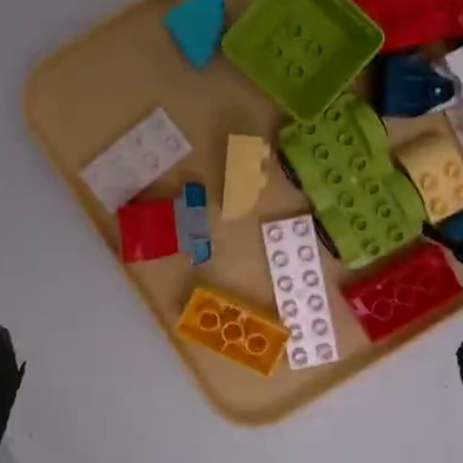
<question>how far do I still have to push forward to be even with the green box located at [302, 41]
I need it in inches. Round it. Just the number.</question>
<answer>8</answer>
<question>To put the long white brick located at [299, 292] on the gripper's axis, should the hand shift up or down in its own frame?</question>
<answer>down</answer>
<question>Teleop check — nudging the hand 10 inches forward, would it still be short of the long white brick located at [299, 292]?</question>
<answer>no</answer>
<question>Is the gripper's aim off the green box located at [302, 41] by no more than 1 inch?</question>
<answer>no</answer>
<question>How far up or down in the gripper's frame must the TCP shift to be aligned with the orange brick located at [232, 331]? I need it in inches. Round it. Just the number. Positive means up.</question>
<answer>-5</answer>
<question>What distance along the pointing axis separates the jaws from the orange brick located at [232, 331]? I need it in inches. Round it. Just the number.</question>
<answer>5</answer>
